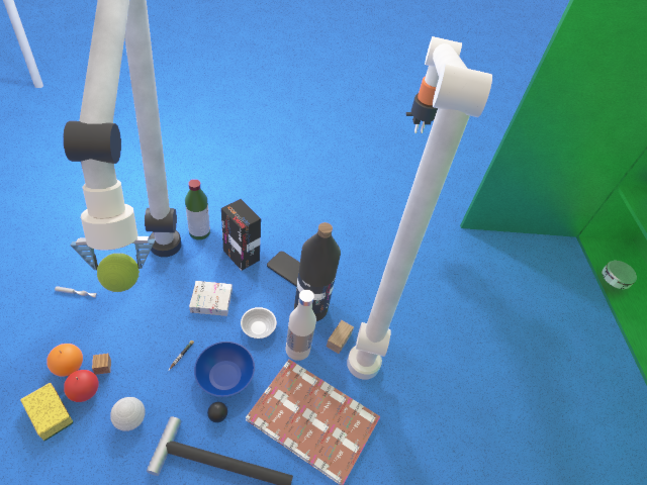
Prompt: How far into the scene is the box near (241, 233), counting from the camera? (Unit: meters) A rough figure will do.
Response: Roughly 1.22 metres.

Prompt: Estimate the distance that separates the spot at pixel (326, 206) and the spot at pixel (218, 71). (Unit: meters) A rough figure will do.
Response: They're about 0.80 metres apart.

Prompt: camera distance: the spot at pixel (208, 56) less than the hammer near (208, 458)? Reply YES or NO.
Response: NO

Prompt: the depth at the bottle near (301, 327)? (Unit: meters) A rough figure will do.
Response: Roughly 1.08 metres from the viewpoint.

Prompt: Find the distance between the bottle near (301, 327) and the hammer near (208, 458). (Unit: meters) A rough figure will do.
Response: I'd say 0.32 metres.

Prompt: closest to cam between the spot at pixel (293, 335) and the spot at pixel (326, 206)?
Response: Pretty sure it's the spot at pixel (293, 335).

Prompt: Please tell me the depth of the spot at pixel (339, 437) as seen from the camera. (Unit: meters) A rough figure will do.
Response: 1.07 metres from the camera.

